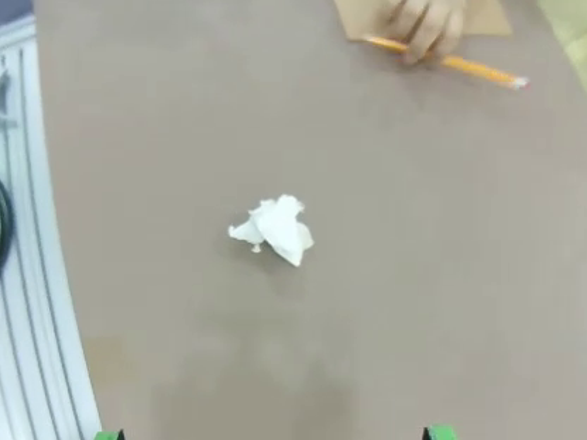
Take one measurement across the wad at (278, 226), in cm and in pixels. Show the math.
Physical size ≈ 6.0 cm
Endpoints: (251, 210), (309, 246)
Apparent size = sqrt((309 - 251)^2 + (246 - 210)^2) = 68 px
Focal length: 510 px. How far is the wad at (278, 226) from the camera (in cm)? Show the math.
Distance = focal length * physical size / apparent size = 510 * 6.0 / 68 = 45.0 cm
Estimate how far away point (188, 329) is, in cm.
43.4
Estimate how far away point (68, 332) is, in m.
0.56
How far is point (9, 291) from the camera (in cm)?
57.0
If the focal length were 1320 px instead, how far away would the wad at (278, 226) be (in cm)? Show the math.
Distance = focal length * physical size / apparent size = 1320 * 6.0 / 68 = 116.5 cm
